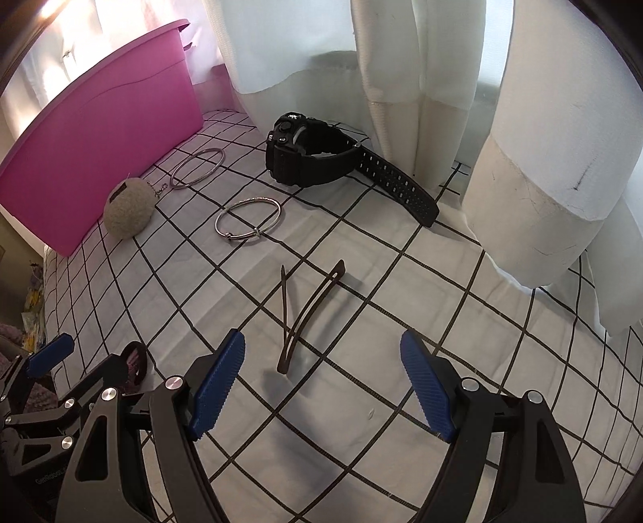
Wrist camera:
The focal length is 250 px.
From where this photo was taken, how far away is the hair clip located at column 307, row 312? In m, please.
The z-distance from the camera to the hair clip located at column 307, row 312 is 0.135 meters.
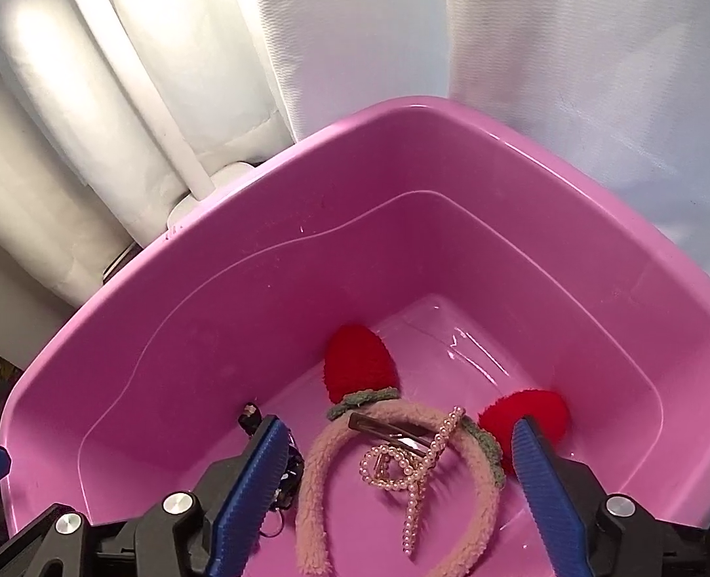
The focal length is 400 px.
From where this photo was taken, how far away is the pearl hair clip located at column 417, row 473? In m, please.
The z-distance from the camera to the pearl hair clip located at column 417, row 473 is 0.238 meters.
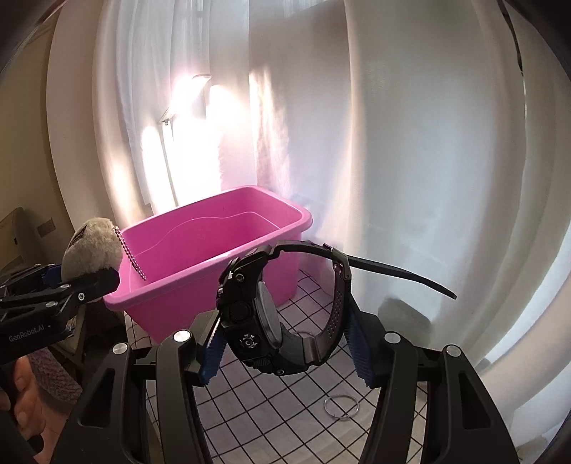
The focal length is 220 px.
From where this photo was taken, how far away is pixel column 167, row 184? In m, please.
The z-distance from the camera to pixel column 167, row 184 is 0.631 meters.
